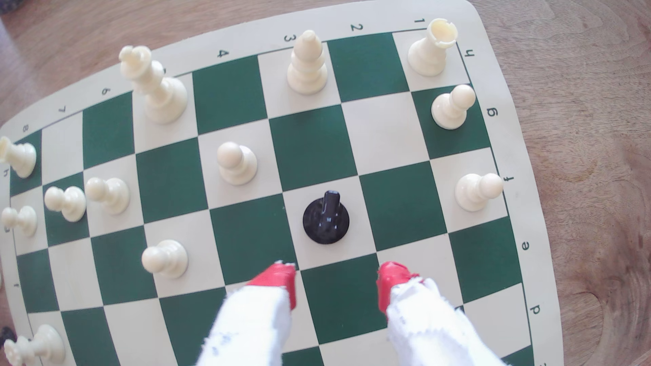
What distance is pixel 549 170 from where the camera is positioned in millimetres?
214

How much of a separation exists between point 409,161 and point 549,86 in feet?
0.359

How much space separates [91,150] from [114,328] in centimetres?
9.9

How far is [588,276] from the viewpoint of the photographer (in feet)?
0.680

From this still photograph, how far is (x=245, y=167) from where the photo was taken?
0.627ft

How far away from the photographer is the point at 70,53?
20.2 cm

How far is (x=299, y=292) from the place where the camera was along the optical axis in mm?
192

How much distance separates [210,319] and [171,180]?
0.072m

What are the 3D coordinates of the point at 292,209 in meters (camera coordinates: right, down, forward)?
(-0.023, 0.008, 0.198)

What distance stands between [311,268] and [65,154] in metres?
0.158

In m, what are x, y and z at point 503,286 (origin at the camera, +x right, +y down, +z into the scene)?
(0.085, 0.050, 0.201)

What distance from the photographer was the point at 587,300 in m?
0.205

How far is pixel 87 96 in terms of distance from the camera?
0.649ft

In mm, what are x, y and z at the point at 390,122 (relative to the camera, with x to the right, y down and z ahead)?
(25, -35, 209)

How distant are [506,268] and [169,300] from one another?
6.81 inches

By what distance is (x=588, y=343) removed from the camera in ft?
0.659

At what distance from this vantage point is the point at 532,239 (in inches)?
8.11

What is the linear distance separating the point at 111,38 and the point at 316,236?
0.177m
